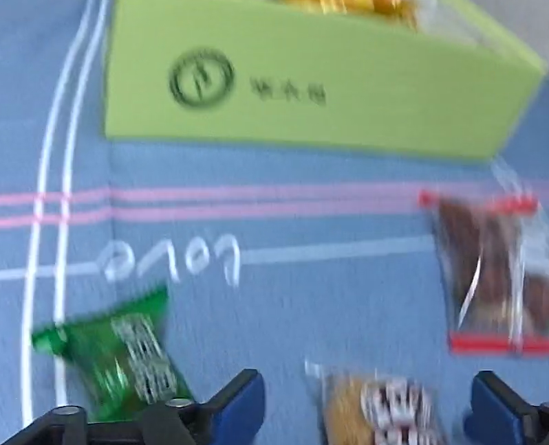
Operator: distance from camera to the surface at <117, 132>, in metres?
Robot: 0.282m.
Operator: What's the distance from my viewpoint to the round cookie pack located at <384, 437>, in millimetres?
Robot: 152mm.
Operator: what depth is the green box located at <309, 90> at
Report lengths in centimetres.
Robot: 29.3cm.
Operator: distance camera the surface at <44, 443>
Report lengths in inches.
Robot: 3.3in.
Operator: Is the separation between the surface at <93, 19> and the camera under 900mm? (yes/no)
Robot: Yes.
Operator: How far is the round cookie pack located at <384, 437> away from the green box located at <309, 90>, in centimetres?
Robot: 20.4cm.
